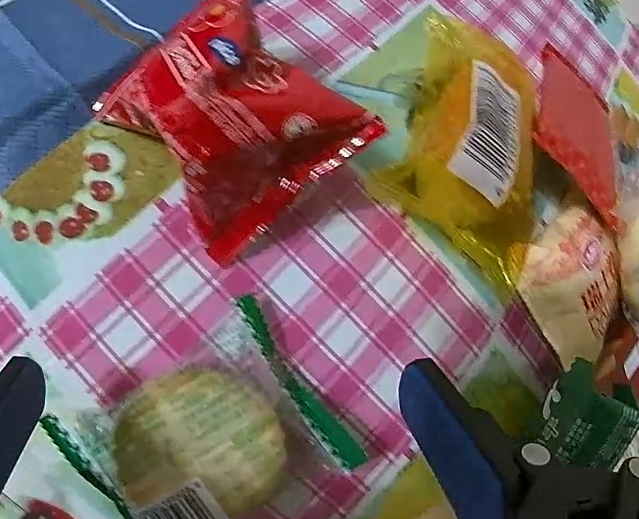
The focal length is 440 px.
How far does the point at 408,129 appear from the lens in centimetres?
17.8

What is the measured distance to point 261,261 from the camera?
0.148m

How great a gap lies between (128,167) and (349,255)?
0.279ft

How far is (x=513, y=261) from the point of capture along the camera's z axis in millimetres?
162

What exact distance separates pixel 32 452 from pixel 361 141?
14.2cm

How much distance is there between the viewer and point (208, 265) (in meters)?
0.142

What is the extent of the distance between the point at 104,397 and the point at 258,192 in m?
0.082

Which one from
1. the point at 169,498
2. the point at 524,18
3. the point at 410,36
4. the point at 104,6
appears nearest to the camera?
the point at 169,498

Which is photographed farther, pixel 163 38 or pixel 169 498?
pixel 163 38

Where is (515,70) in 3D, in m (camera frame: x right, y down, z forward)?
(0.084, -0.073, 0.154)

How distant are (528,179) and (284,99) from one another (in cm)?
8.9

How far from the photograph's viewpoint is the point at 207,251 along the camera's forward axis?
5.56 inches

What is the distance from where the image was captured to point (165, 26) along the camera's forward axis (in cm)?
15.7

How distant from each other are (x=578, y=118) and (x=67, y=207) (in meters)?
0.229

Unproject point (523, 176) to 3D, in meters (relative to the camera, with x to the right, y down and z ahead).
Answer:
(0.072, -0.027, 0.139)

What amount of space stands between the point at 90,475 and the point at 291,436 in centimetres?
6.5

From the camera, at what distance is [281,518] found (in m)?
0.130

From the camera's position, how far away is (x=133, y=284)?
13.3cm

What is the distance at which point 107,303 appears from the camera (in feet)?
0.422

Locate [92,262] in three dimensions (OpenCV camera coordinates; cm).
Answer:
(-7.4, 0.2, 13.0)

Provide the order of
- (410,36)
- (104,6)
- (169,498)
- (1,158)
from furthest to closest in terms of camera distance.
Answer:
1. (410,36)
2. (104,6)
3. (1,158)
4. (169,498)

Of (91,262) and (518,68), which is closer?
(91,262)

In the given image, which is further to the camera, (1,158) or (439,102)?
(439,102)
